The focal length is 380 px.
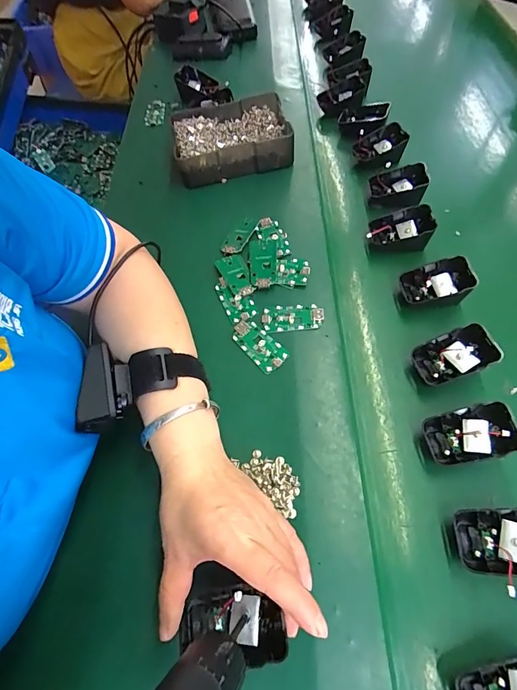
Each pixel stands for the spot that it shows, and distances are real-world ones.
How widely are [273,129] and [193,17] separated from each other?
1.347 feet

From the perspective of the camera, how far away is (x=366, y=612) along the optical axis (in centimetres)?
27.6

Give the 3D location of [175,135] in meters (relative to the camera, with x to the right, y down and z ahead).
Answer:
(-0.116, -0.293, 0.532)

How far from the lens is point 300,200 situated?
504 millimetres

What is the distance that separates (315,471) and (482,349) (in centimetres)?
19.1

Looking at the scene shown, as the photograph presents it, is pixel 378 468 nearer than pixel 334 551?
No

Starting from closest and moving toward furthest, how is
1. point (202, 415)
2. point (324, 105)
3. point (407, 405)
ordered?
point (202, 415), point (407, 405), point (324, 105)

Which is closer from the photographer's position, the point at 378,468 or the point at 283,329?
the point at 378,468

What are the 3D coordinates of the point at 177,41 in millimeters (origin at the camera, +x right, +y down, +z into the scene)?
(-150, -562, 705)

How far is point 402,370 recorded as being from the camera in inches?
15.03

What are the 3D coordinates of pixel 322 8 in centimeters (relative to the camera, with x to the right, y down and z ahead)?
(12.8, -67.4, 76.2)

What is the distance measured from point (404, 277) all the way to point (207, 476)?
29.2cm

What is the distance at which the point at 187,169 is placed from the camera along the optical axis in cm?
50.8

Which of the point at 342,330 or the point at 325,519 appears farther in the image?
the point at 342,330

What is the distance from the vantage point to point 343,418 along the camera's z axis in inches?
13.80

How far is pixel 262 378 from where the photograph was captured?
37.9 cm

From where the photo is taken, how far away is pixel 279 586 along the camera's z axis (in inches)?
8.63

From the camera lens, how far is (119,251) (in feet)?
1.05

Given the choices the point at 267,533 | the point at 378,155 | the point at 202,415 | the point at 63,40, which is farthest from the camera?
the point at 63,40

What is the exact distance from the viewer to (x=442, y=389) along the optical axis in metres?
0.36

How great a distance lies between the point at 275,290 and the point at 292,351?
8.1 centimetres

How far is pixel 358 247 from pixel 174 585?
0.38 metres

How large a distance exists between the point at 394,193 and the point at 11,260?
0.42 metres
